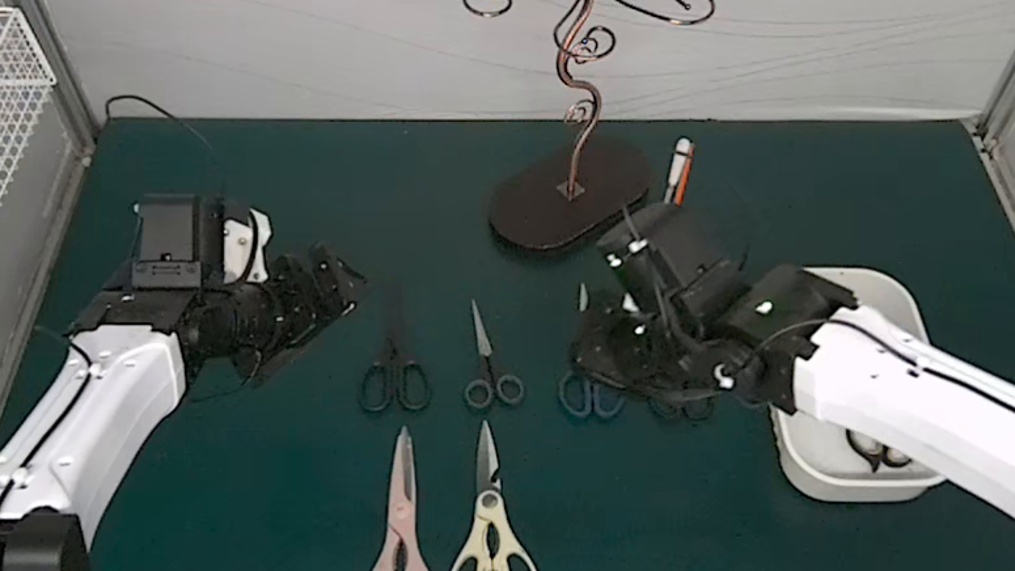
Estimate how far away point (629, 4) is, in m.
0.904
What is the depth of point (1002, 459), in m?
0.488
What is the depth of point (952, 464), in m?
0.516
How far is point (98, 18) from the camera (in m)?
1.132
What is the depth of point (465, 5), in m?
0.891
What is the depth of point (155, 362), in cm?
59.7
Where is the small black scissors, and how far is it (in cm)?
(511, 389), 99.4 cm
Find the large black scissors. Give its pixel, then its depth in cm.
(398, 379), 99.7 cm
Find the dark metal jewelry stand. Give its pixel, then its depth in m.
(571, 197), 1.147 m
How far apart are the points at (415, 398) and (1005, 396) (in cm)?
61.9
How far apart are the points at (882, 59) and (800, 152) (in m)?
0.151
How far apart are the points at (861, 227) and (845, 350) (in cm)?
63.1
